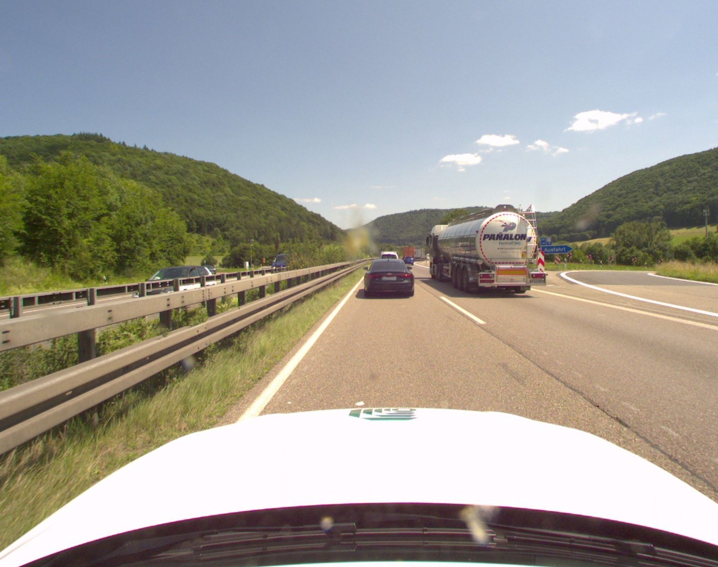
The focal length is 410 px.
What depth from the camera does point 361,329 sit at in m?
8.59

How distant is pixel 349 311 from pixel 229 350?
561cm

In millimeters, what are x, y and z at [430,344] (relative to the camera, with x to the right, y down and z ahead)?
(1234, 1011, 7021)

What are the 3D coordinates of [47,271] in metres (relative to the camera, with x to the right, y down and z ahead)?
(-23.57, -1.00, 32.63)

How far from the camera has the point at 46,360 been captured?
3799 millimetres

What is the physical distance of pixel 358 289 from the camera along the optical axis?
60.9 ft

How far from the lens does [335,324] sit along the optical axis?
921 centimetres

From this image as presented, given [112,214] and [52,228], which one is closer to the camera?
[52,228]

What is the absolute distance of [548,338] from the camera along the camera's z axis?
729cm

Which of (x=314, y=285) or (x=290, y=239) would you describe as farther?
(x=290, y=239)

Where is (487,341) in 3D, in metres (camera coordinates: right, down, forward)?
(2.26, 0.99, 7.21)

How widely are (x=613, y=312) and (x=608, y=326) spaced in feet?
7.26

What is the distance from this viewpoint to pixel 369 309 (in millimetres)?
11826

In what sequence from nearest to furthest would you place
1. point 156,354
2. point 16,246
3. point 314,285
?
point 156,354, point 314,285, point 16,246

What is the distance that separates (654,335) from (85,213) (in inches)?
1668

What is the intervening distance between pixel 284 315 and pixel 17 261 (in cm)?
3248

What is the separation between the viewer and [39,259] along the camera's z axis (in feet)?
110

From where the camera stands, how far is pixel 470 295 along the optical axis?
1523 cm

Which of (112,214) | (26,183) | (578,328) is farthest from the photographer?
(112,214)

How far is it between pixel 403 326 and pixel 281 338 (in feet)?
9.14

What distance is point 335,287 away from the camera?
703 inches

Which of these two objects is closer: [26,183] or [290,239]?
[290,239]

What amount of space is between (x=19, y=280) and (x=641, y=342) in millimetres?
35660
